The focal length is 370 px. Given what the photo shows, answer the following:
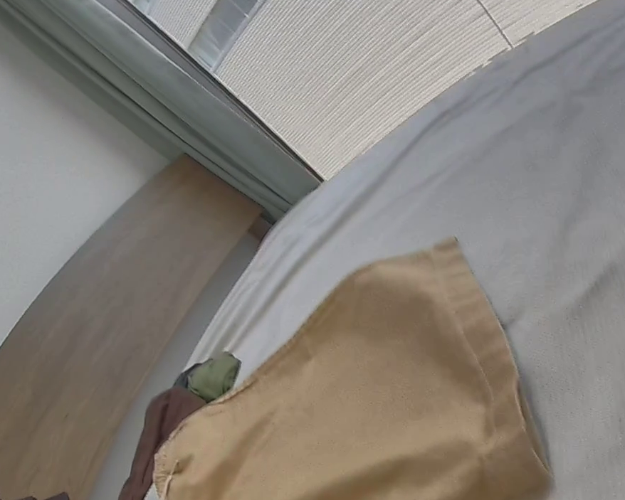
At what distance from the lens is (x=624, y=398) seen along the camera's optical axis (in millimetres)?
96

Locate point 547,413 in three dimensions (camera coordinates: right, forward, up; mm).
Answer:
(97, 122, -67)

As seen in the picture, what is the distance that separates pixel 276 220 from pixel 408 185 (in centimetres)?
108.1

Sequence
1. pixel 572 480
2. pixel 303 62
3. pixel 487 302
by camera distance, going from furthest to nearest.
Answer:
pixel 303 62
pixel 487 302
pixel 572 480

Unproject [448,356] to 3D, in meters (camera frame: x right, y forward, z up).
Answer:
(0.077, 0.196, -0.060)

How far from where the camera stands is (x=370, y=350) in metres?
0.28

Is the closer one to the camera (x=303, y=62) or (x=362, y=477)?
(x=362, y=477)

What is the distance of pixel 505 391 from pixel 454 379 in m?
0.05

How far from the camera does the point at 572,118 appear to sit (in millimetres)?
297

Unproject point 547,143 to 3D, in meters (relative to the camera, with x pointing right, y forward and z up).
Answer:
(0.206, 0.299, 0.111)

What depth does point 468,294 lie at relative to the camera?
8.50 inches

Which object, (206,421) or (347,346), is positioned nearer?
(347,346)

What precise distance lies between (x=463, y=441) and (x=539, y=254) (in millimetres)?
128

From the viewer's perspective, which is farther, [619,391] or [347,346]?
[347,346]

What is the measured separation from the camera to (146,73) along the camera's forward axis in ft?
4.29

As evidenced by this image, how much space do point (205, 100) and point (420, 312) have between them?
1324 millimetres

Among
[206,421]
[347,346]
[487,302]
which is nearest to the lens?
[487,302]

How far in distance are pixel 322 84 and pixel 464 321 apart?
1253mm

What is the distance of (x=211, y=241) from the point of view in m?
1.38

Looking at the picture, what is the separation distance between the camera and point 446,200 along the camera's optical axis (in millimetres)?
377

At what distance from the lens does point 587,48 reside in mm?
420

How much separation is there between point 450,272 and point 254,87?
4.375 feet

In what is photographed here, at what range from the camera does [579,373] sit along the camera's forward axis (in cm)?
12.1
